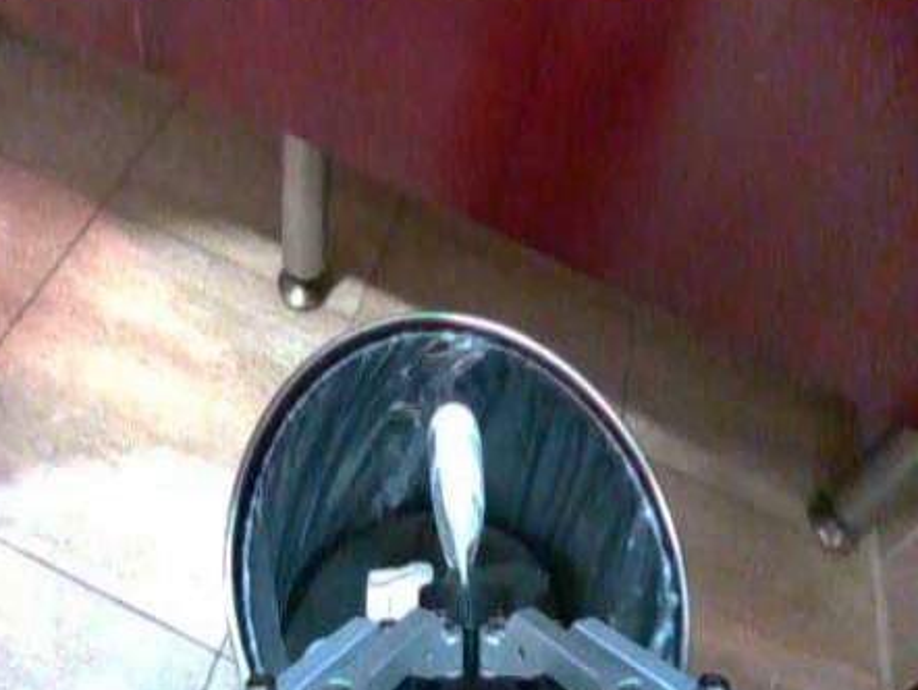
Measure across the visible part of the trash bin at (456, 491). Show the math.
Actual span ≈ 21.4 cm
Endpoints: (232, 494), (656, 490)
Span in pixels = √((656 - 232)² + (494 - 490)²) = 424 px
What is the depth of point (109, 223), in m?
0.75
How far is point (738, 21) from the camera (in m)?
0.42
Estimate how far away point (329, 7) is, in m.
0.49
